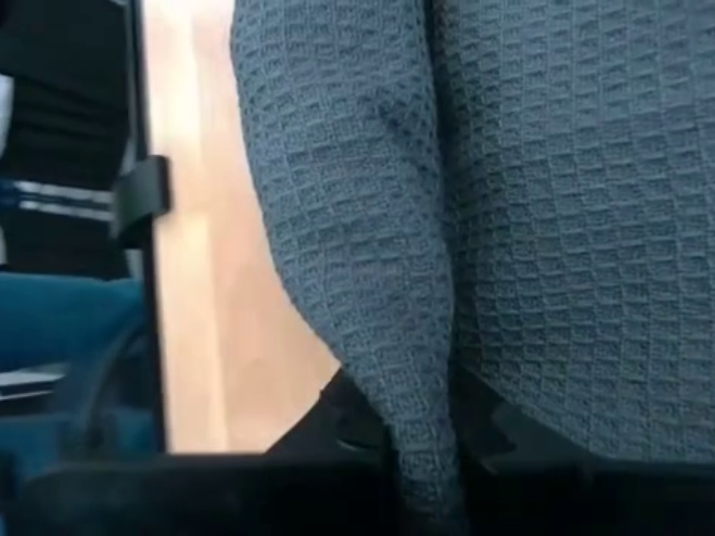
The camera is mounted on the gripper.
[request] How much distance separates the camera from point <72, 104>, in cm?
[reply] 198.5 cm
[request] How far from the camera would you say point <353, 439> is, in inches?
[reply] 2.4 in
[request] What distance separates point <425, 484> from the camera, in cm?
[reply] 6.7 cm
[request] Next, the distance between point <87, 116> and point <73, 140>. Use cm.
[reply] 11.9 cm
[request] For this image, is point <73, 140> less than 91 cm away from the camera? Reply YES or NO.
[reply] NO
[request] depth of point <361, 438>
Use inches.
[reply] 2.4 in
